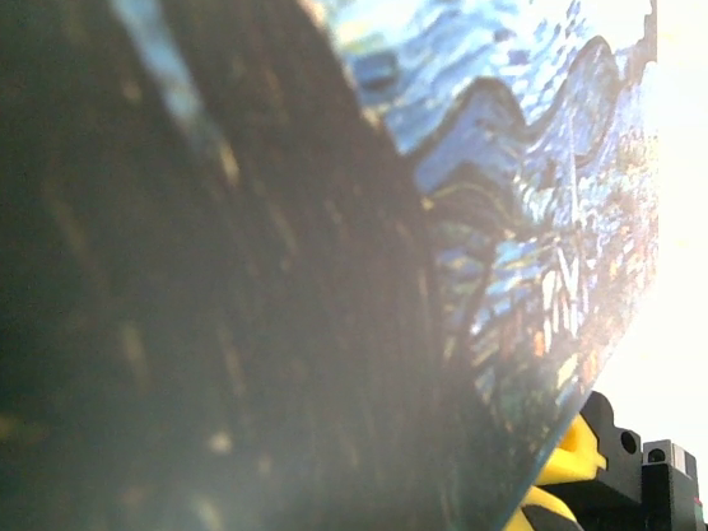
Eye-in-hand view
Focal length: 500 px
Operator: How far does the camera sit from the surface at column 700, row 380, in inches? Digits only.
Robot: 22.2
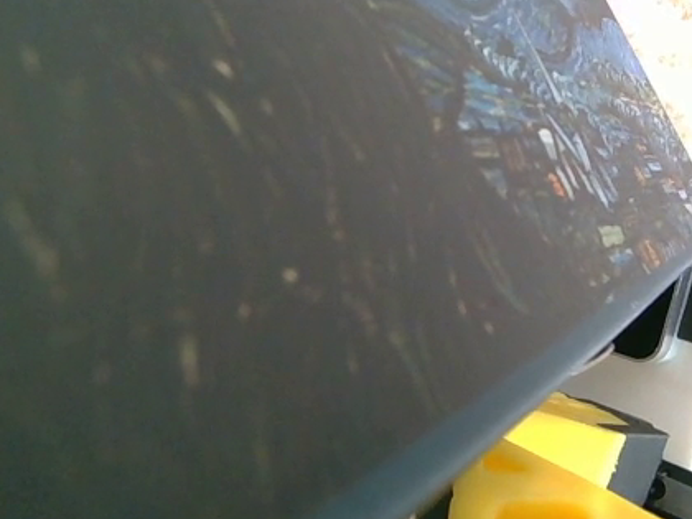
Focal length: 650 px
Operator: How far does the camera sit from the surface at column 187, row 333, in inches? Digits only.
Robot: 1.8
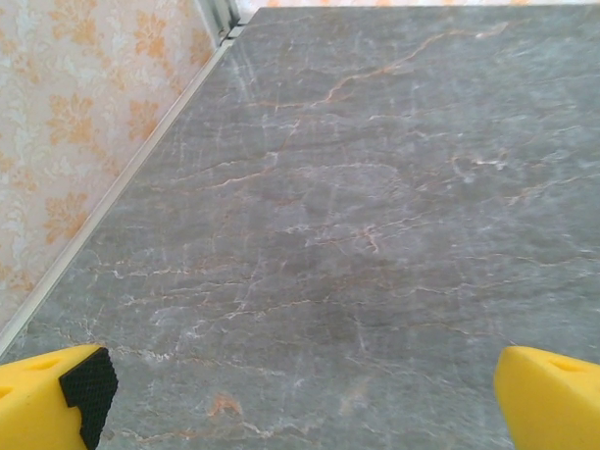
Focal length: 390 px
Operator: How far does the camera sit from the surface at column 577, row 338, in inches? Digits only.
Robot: 8.1
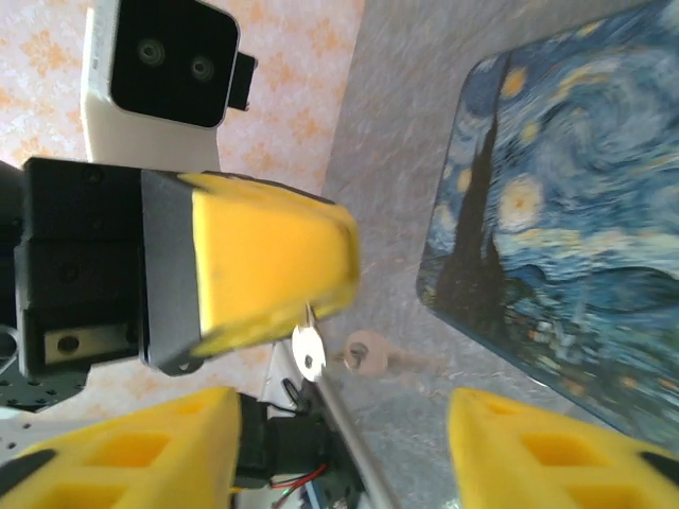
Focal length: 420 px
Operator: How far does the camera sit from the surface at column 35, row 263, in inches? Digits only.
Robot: 4.7
